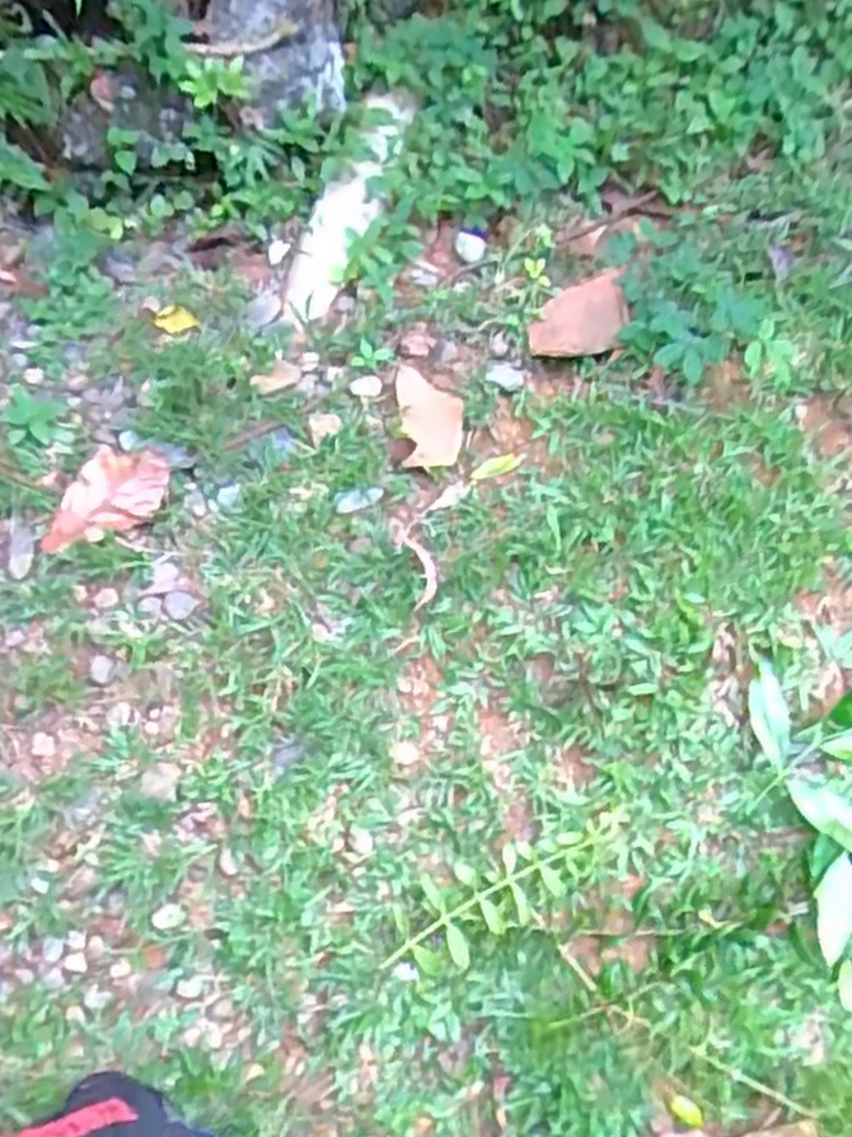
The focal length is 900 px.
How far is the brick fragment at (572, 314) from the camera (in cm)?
110.6
